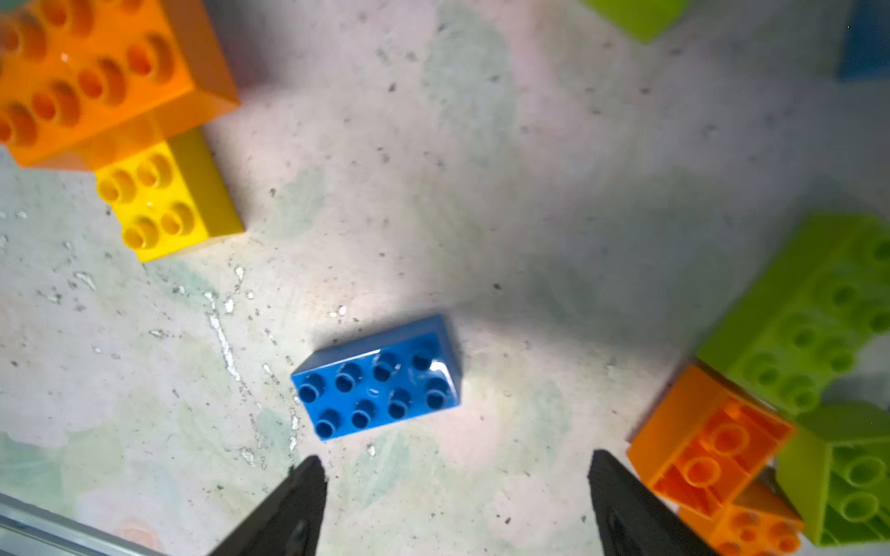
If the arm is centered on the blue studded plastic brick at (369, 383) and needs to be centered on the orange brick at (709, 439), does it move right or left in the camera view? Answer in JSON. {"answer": "right"}
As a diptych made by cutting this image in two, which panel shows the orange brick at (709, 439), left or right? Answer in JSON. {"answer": "right"}
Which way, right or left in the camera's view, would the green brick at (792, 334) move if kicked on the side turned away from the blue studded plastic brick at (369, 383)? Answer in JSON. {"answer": "left"}
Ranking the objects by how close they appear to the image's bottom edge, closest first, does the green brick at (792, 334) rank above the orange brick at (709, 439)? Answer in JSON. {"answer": "no"}
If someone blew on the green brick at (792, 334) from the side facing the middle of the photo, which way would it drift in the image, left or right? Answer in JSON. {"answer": "right"}
